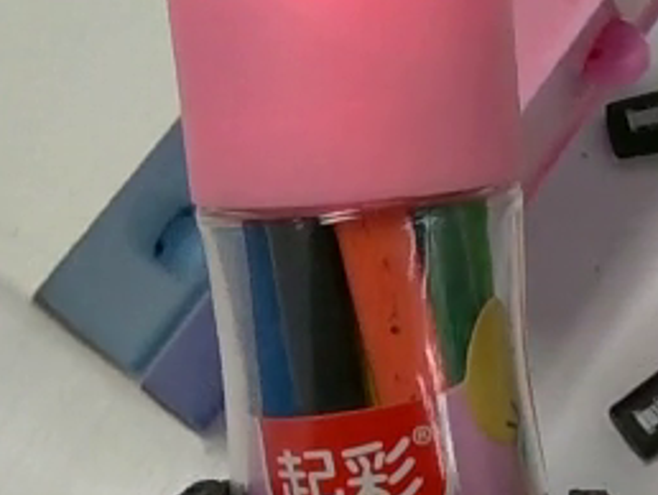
<question>Distance between the spot at pixel (49,348) and the spot at pixel (498,236) please
Give it in cm. Answer in JSON.</question>
<answer>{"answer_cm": 30.6}</answer>
<question>How far into the scene is the spot at pixel (498,236), counting from the camera (cm)? Answer in JSON.</question>
<answer>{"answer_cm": 12.7}</answer>
<question>Which object, the spot at pixel (49,348) or the spot at pixel (541,126), has more distance to the camera? Answer in JSON.</question>
<answer>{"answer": "spot at pixel (49,348)"}</answer>
<question>For this image, determine the depth of the spot at pixel (205,187). Give it in cm. Answer in JSON.</question>
<answer>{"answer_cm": 12.8}</answer>
